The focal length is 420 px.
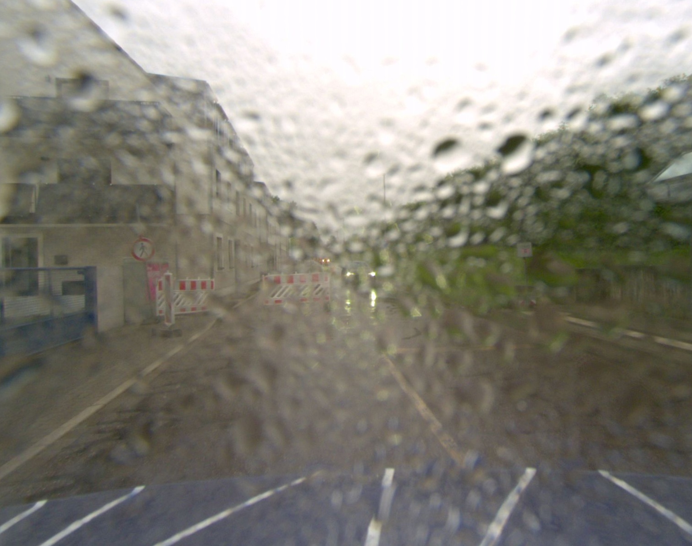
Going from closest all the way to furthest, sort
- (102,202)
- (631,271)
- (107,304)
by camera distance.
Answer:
(631,271) < (107,304) < (102,202)

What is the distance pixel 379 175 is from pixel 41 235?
22.1 meters

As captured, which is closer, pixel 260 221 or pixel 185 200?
pixel 185 200

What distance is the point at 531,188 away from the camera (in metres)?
15.2

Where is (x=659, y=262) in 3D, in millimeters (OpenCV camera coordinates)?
(7553, -239, 9219)

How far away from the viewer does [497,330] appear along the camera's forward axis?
30.7ft

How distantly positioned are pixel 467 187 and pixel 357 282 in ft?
26.8

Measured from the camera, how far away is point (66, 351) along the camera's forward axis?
8.85 meters

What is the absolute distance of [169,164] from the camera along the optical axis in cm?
1643

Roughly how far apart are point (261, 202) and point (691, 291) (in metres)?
28.9

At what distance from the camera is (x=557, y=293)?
1114 centimetres

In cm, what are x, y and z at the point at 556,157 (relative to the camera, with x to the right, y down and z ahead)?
(715, -387, 1319)

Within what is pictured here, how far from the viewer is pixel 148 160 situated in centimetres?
1635

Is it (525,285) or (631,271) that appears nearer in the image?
(631,271)

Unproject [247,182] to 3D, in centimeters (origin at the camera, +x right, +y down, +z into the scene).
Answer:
(-572, -549, 2580)

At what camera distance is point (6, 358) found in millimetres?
7254

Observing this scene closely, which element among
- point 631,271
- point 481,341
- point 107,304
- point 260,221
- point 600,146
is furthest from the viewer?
point 260,221

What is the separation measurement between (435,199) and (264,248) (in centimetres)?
1767

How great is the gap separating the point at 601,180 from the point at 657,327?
5.18 meters

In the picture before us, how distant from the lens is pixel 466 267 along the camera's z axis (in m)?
18.3

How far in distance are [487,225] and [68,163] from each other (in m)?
17.7

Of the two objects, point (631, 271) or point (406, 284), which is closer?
point (631, 271)

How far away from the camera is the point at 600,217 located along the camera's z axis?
38.3 feet
